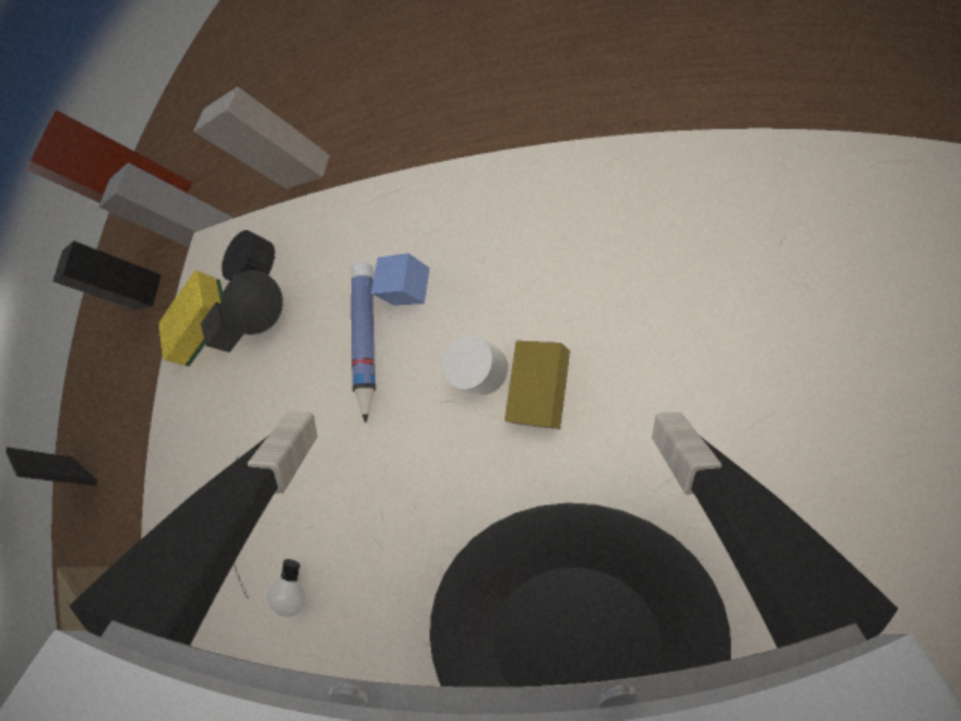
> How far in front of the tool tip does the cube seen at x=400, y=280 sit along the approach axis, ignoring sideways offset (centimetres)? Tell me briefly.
About 18.5 centimetres, forward only.
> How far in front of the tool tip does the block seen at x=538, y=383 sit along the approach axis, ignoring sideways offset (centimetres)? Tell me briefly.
About 11.6 centimetres, forward only.
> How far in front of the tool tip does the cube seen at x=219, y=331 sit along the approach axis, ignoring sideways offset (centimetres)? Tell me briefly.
About 25.9 centimetres, forward only.
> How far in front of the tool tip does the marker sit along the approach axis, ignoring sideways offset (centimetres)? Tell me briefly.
About 19.1 centimetres, forward only.
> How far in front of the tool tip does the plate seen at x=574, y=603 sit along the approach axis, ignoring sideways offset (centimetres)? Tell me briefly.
About 5.2 centimetres, forward only.
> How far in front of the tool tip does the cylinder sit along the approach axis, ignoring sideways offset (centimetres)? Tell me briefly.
About 13.2 centimetres, forward only.
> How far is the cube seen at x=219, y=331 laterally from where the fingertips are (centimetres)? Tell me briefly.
Approximately 25.0 centimetres left.
